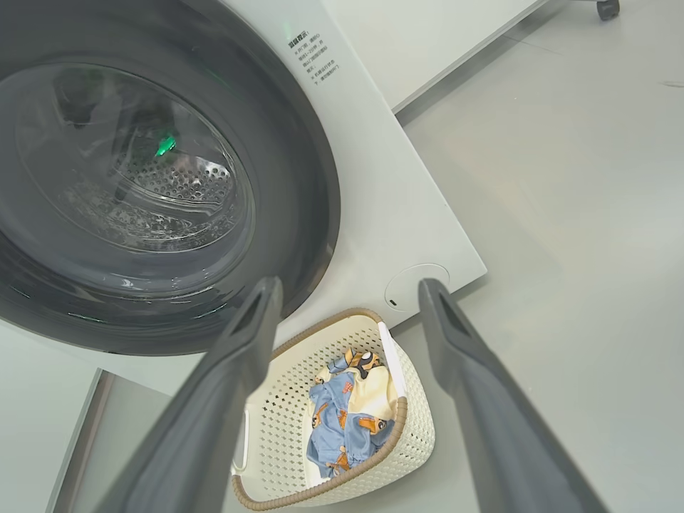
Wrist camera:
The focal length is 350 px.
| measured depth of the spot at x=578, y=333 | 46 centimetres. |
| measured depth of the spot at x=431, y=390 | 52 centimetres. |
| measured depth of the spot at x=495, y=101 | 85 centimetres. |
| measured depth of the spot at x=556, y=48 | 82 centimetres. |
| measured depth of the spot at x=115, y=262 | 45 centimetres. |
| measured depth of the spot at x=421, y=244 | 48 centimetres. |
